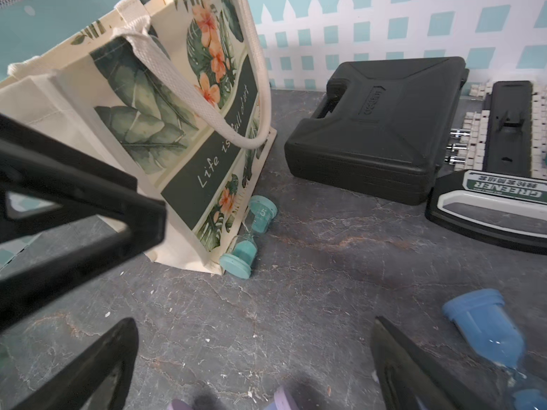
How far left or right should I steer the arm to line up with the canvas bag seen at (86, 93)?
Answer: left by 124 millimetres
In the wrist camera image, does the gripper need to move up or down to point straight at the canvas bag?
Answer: up
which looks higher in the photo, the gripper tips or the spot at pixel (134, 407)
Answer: the gripper tips
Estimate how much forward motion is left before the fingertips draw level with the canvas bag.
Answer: approximately 124 millimetres
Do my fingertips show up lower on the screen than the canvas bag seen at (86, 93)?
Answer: yes
